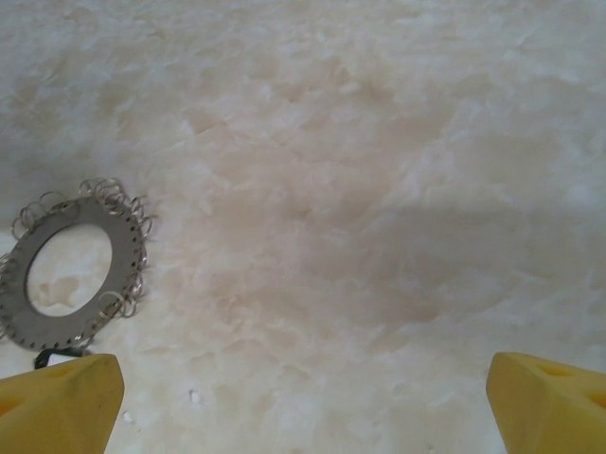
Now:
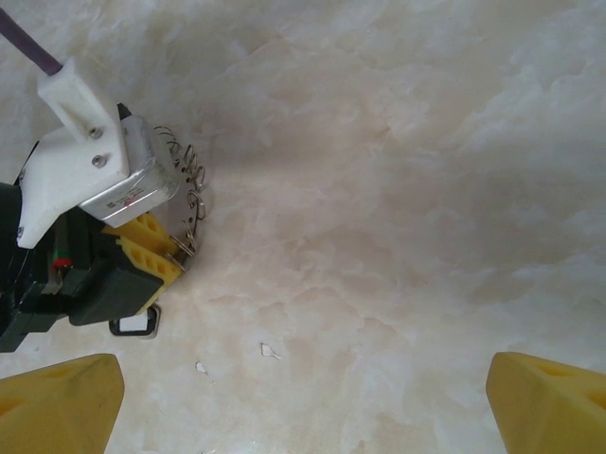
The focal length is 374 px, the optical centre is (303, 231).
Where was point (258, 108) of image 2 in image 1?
[201, 181]
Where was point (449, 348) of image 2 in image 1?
[350, 390]
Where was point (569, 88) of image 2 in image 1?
[437, 194]
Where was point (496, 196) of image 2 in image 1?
[388, 269]
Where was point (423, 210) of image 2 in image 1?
[334, 277]
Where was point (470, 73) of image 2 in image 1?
[371, 174]
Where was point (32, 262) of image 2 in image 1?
moved
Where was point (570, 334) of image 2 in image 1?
[436, 376]
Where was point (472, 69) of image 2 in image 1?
[373, 171]
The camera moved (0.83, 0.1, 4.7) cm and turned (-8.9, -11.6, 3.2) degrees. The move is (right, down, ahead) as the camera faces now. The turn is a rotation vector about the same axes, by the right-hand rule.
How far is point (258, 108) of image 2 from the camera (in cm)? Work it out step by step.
In image 1: (201, 181)
Lens distortion: small
With the camera's turn undone = (201, 181) rotated by (8.9, 11.6, -3.2) degrees = (273, 127)
Shift in y = 127 - 108 = 19 px
Pixels from centre = 127 - 231 = -104 px
Depth = (focal length × move down - pixels from centre × move ahead) / shift = (374 × 0.1 - (-104) × 4.7) / 19 = (37.4 - (-488.8)) / 19 = 526.2 / 19 = 27.7 cm
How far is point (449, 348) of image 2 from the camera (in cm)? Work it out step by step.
In image 1: (350, 390)
Lens distortion: small
With the camera's turn undone = (350, 390) rotated by (8.9, 11.6, -3.2) degrees = (433, 326)
Shift in y = 326 - 348 = -22 px
Pixels from centre = 326 - 231 = 95 px
Depth = (focal length × move down - pixels from centre × move ahead) / shift = (374 × 0.1 - 95 × 4.7) / (-22) = (37.4 - 446.5) / (-22) = -409.1 / (-22) = 18.6 cm
